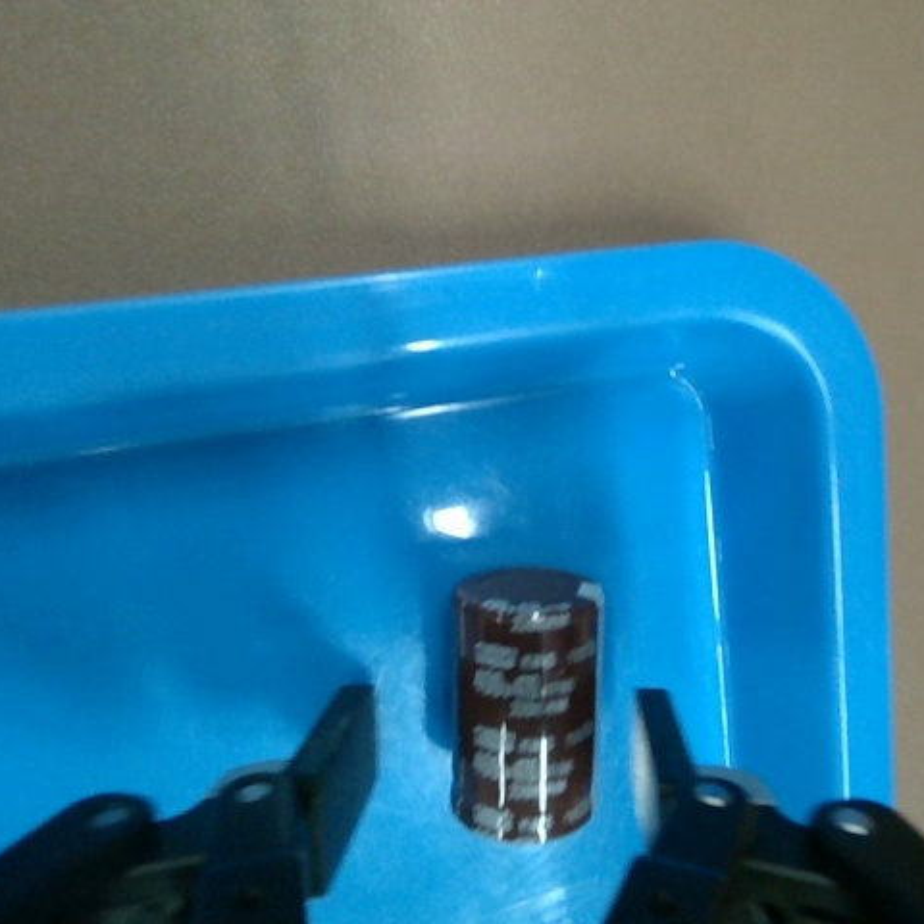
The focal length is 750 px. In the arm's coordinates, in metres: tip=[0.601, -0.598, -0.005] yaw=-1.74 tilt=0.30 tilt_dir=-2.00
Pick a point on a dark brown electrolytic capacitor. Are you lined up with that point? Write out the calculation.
Dark brown electrolytic capacitor: pixel (526, 707)
Going straight down, the gripper lands at: (502, 752)
Gap right in the picture ≈ 0.000 m
Gap up in the picture ≈ 0.022 m
Picture right, in the arm's axes = (cos(yaw), sin(yaw)) = (cos(-1.74), sin(-1.74)) = (-0.168, -0.986)
Picture up, in the arm's axes = (-sin(yaw), cos(yaw)) = (0.986, -0.168)
Move = gap right * picture right + gap up * picture up = 0.000 * (-0.168, -0.986) + 0.022 * (0.986, -0.168) = (0.022, -0.004) m
Target = tip + move = (0.601, -0.598) + (0.022, -0.004) = (0.623, -0.602) m
Distance to move = sqrt(0.022^2 + (-0.004)^2) = 0.022 m
Lined up (within 0.02 m)? 0.022 >= 0.02, so no
